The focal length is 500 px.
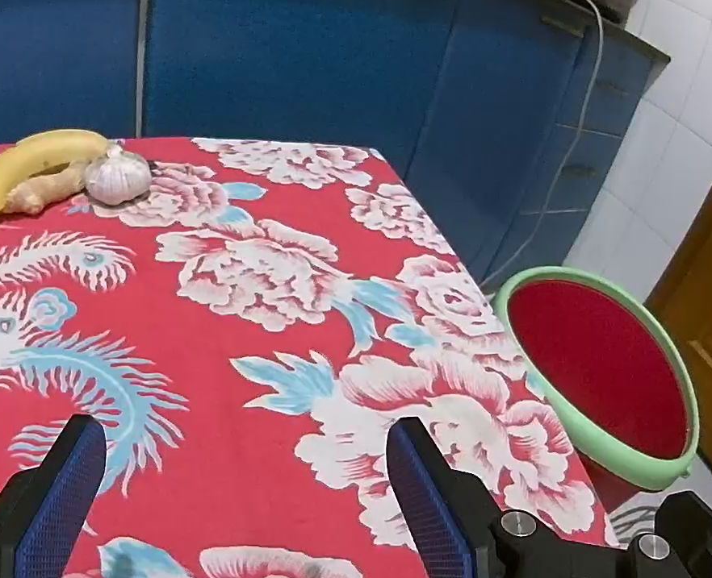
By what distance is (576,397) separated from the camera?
0.55 m

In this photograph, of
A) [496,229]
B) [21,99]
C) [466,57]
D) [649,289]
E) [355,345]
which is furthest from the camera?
[649,289]

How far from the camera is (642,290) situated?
1278mm

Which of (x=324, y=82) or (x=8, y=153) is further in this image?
(x=324, y=82)

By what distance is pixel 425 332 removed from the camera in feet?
1.12

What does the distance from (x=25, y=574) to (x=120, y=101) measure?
60.7cm

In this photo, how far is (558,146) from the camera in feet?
3.50

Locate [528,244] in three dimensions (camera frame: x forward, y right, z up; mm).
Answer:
(1283, 467, 117)

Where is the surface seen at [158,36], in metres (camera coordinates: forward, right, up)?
(0.510, -0.223, 0.308)

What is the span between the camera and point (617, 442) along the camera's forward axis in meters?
0.31

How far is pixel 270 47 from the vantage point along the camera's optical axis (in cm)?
59.6

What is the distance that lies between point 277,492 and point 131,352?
0.12m

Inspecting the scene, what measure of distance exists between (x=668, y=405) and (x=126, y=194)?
0.55 metres

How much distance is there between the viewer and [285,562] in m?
0.20

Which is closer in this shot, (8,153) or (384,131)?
(8,153)

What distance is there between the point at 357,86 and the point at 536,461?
597 millimetres

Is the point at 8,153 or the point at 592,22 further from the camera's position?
the point at 592,22

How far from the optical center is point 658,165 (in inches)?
45.68

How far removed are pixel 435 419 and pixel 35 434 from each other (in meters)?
0.22

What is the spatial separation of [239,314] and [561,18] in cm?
88.7

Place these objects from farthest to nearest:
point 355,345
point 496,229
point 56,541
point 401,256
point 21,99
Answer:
1. point 496,229
2. point 21,99
3. point 401,256
4. point 355,345
5. point 56,541

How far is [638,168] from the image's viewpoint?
1212mm

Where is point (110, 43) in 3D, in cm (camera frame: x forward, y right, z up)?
(48.4, -27.5, 29.6)
